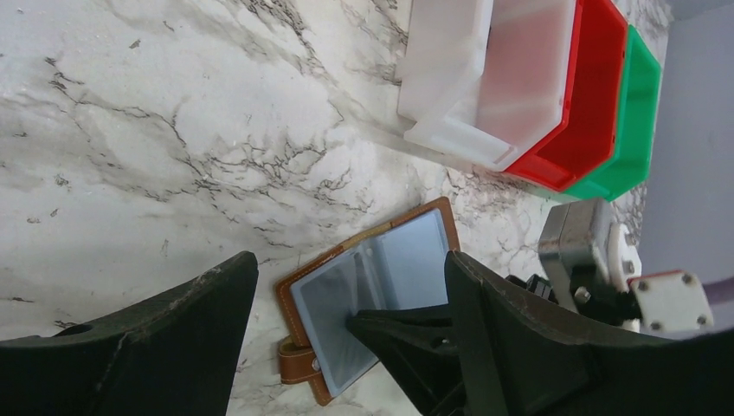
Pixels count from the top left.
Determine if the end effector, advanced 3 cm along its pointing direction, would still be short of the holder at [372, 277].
yes

